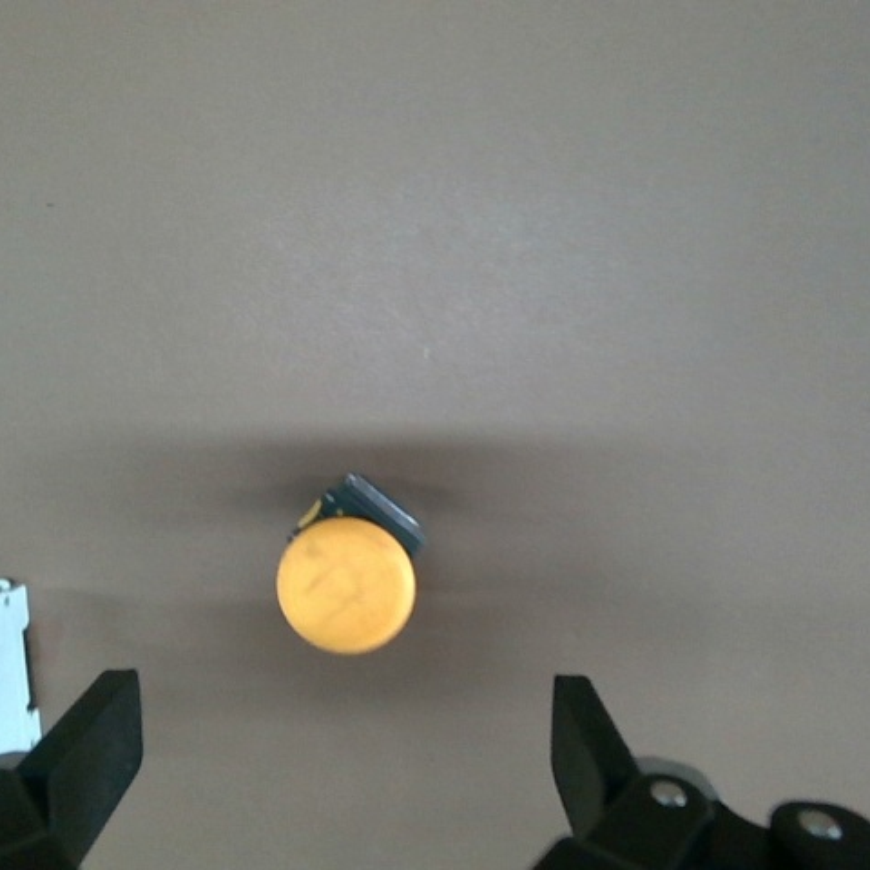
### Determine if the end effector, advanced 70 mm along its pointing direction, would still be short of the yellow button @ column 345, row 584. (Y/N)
N

